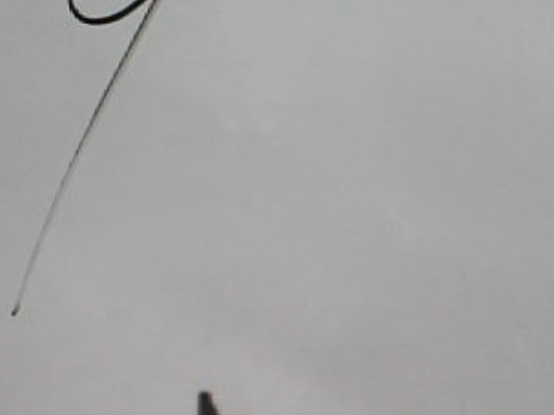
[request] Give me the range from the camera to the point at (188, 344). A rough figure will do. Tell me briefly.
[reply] 36 cm from the camera.
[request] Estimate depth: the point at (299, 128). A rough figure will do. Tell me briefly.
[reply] Maybe 34 cm.
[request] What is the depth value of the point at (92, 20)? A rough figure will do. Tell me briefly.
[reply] About 37 cm.
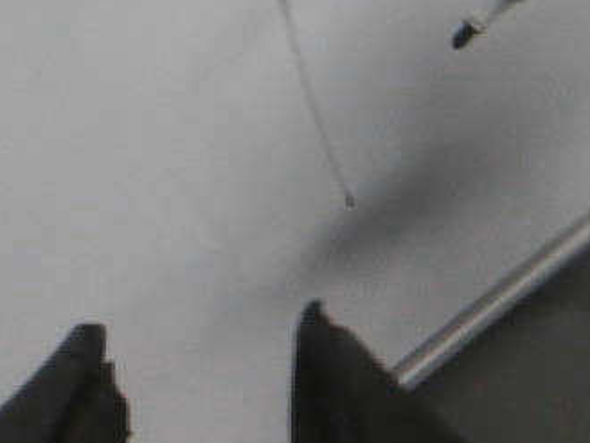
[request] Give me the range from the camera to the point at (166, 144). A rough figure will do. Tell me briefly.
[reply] 37 cm from the camera.
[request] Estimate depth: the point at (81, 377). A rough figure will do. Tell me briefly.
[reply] Maybe 10 cm.
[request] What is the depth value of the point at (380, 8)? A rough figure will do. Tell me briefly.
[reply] About 42 cm.
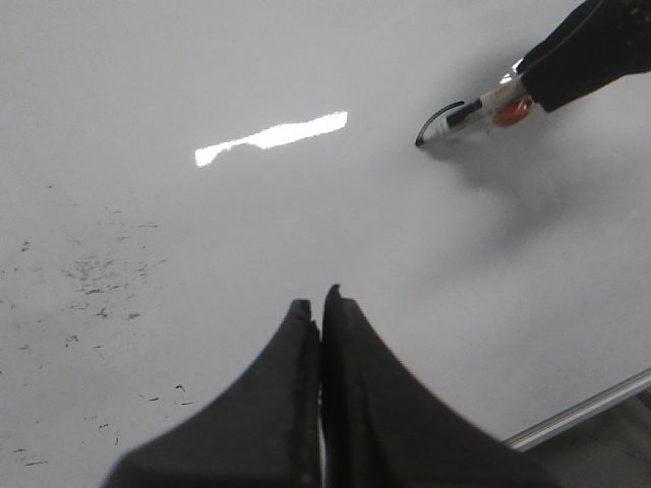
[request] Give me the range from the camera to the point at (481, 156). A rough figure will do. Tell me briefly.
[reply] 42 cm from the camera.
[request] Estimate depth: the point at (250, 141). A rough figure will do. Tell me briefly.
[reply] Maybe 36 cm.
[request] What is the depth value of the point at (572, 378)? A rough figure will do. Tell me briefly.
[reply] About 46 cm.
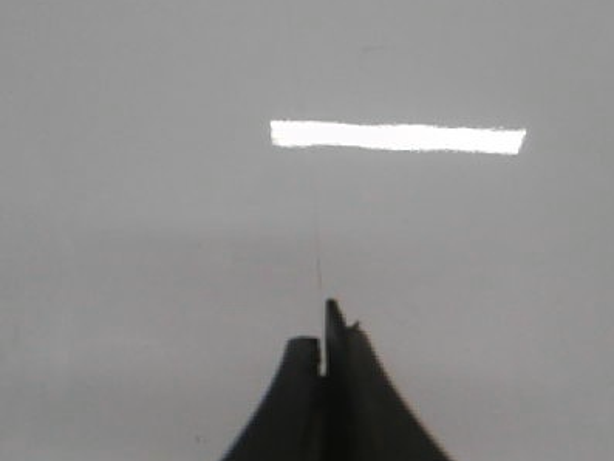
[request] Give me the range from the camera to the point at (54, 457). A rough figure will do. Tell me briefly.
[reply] 33 cm from the camera.
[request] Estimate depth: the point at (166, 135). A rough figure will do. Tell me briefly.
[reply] Maybe 32 cm.
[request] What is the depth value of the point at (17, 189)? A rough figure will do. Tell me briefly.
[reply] About 32 cm.
